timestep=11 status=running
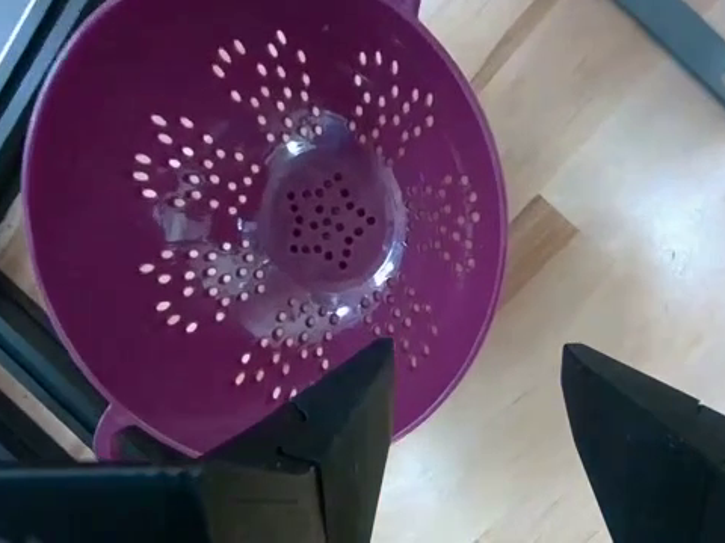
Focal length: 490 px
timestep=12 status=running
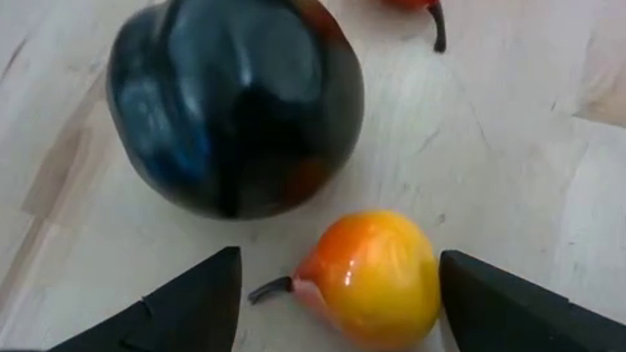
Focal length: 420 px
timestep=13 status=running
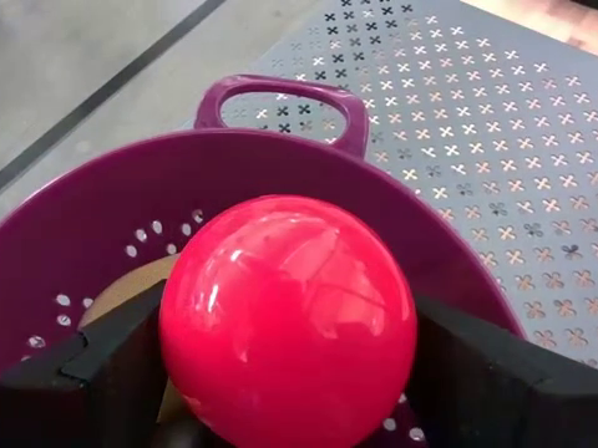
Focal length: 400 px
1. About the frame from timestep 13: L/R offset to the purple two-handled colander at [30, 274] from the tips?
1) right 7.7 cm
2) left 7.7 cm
2) left 7.7 cm
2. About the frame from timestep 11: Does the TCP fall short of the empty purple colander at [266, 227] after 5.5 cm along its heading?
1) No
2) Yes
2) Yes
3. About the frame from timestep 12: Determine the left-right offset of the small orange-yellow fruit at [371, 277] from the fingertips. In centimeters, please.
right 0.4 cm
